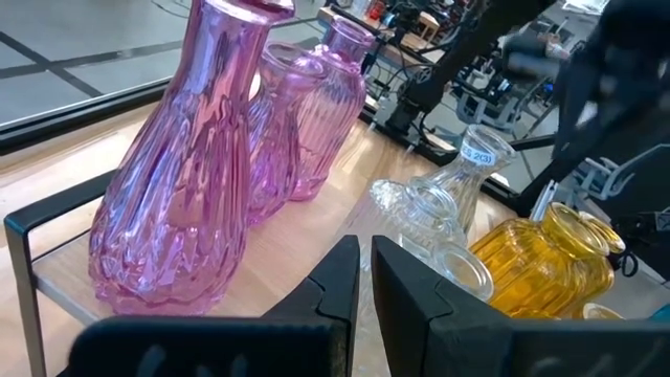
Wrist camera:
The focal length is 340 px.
the yellow vase at [542, 258] sideways correction (cm; positive means right): +10
Aim at the yellow vase at [542, 258] image vertical direction: down
gripper-frame offset to the pink vase at [331, 106] (cm; count right and up and forward as positive): (-1, +3, +13)
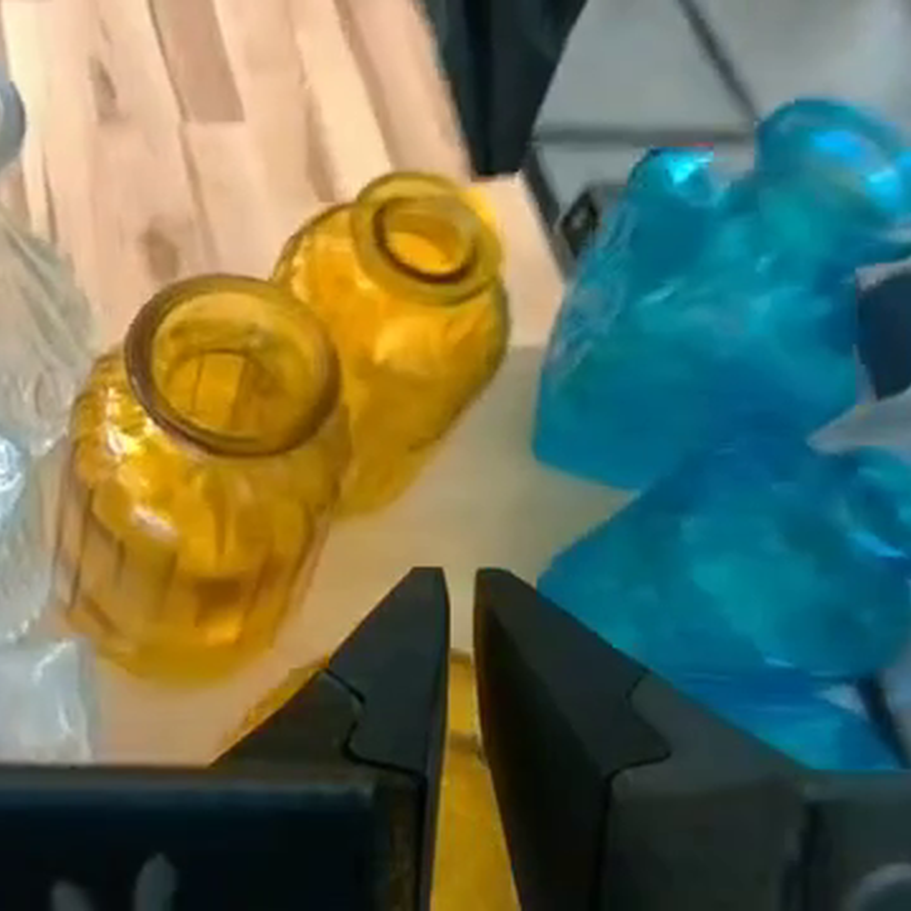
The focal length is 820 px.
the yellow vase at [393, 261] sideways correction (cm; positive means right): -1
Aim at the yellow vase at [393, 261] image vertical direction: up
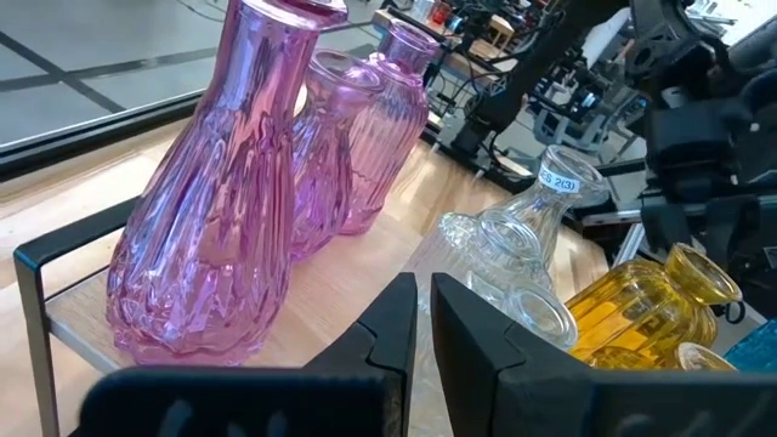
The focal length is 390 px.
the yellow vase at [640, 311] sideways correction (cm; use signs: + is right): +11
Aim at the yellow vase at [640, 311] image vertical direction: down
